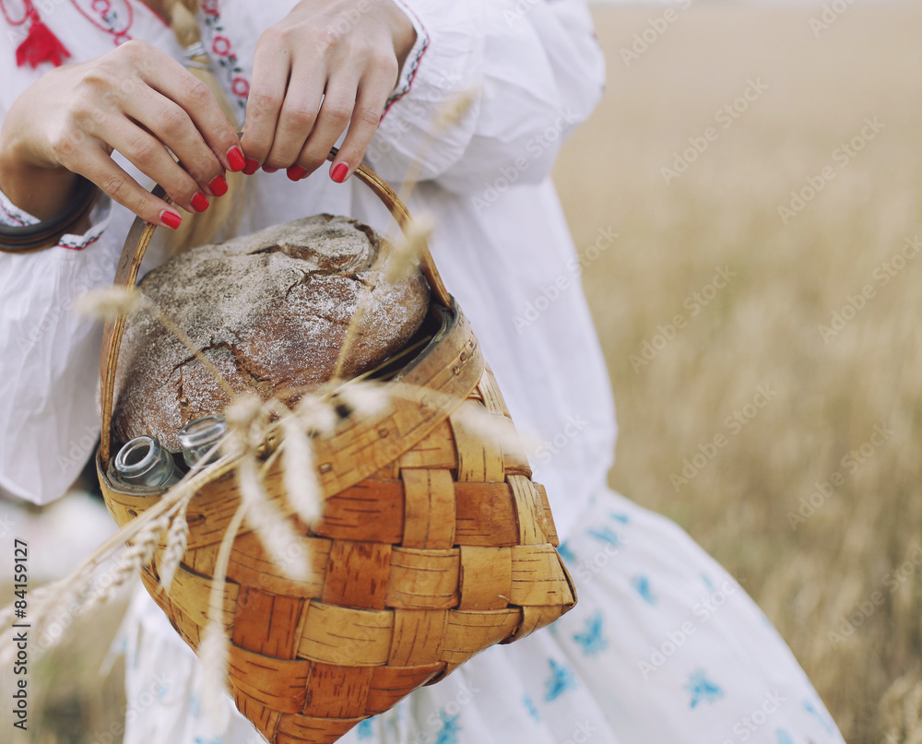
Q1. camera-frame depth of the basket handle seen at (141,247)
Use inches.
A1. 20.3

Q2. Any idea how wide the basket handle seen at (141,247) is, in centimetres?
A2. 19.5

